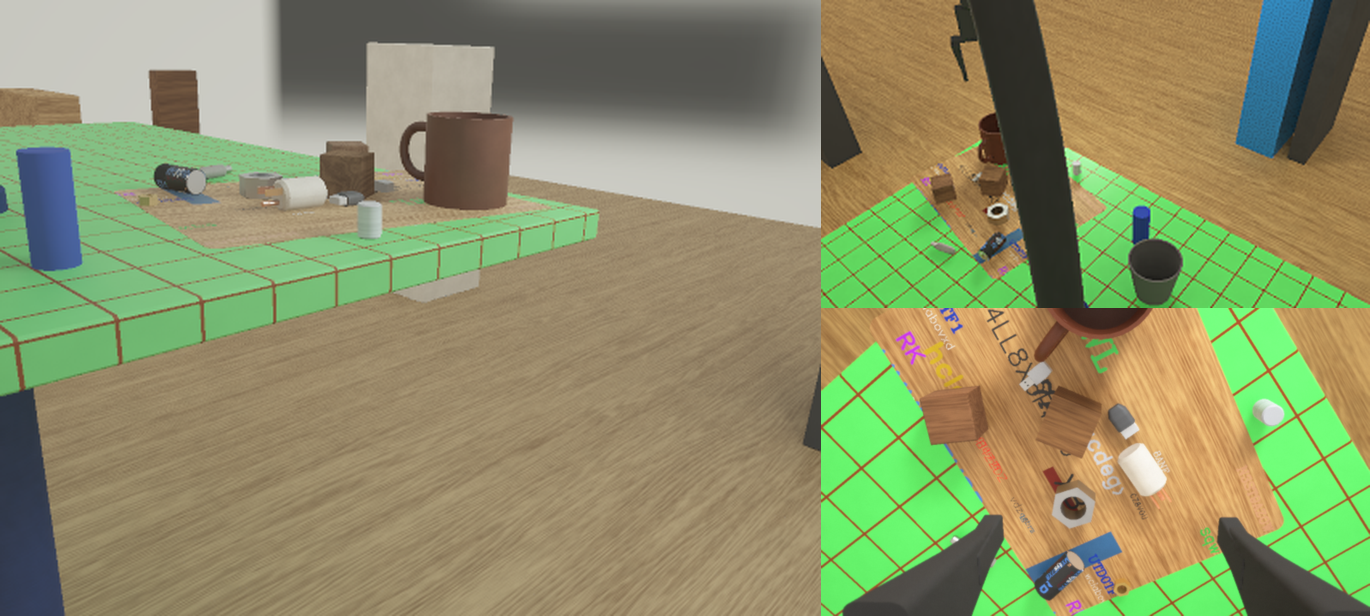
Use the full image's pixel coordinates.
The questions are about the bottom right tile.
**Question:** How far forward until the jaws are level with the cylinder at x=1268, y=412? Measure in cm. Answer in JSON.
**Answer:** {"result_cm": 22.9}

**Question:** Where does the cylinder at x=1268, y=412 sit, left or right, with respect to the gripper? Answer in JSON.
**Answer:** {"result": "right"}

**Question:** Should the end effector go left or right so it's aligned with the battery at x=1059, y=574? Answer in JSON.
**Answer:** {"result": "left"}

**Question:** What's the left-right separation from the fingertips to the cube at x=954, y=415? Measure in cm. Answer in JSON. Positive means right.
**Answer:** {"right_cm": -13.2}

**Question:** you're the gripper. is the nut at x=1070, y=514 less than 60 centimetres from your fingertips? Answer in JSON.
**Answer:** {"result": true}

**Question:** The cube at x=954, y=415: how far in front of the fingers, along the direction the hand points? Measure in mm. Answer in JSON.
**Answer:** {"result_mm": 211}

